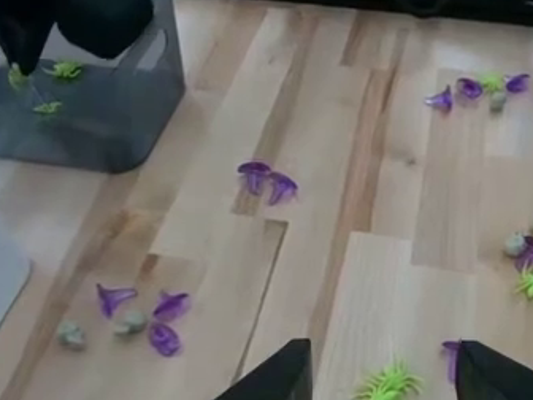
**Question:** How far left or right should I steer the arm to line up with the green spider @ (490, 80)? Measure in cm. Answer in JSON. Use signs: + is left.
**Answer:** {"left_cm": -12.0}

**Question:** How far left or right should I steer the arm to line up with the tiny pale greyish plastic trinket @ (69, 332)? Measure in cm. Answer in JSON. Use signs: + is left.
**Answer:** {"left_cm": 17.1}

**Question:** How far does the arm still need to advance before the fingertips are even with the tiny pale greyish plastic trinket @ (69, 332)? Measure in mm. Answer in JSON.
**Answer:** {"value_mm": 176}

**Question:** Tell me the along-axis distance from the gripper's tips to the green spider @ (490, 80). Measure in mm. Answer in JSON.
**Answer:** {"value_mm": 377}

